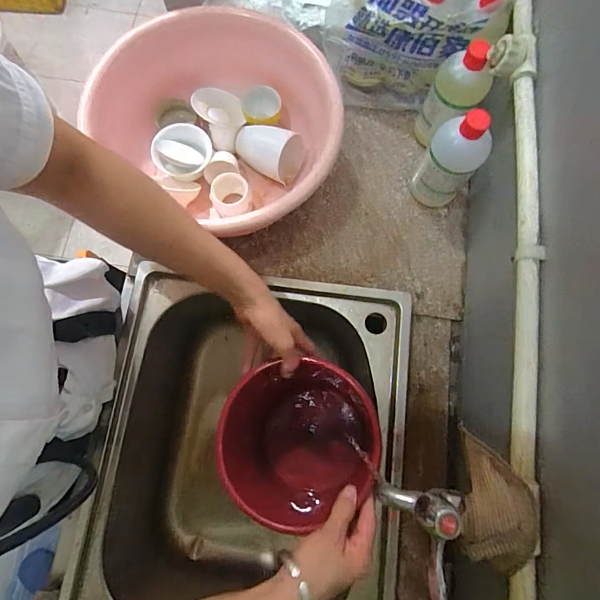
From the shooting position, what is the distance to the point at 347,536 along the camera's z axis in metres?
0.369

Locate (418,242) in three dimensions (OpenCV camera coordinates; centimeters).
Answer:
(18.0, -8.7, 55.8)

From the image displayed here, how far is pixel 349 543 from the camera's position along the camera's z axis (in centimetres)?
36.3

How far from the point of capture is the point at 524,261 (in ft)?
1.237

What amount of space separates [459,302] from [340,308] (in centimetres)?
17.7

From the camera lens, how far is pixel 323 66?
0.480m

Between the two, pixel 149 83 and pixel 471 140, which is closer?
pixel 471 140

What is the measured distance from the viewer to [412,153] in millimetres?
590

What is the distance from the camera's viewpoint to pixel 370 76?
0.563 m

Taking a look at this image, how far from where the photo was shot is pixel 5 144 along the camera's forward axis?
216 mm

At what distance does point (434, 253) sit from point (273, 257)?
243 mm

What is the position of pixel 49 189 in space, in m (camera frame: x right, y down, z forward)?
(-0.219, -0.096, 0.321)

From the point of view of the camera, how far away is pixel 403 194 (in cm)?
57.5

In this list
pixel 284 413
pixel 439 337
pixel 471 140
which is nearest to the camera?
pixel 471 140

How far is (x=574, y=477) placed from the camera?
311mm

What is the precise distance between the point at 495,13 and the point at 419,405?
0.514 metres

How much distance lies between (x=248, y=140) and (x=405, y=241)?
282mm

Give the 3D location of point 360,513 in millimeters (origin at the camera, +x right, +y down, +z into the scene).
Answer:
(64, 226, 387)

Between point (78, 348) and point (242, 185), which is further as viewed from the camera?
point (242, 185)

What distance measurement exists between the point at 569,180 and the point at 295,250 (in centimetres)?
35.7

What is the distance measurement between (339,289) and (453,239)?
0.196m

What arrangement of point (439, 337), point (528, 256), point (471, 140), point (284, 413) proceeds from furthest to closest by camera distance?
point (284, 413) > point (439, 337) > point (471, 140) > point (528, 256)

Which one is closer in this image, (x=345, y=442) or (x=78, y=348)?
(x=78, y=348)
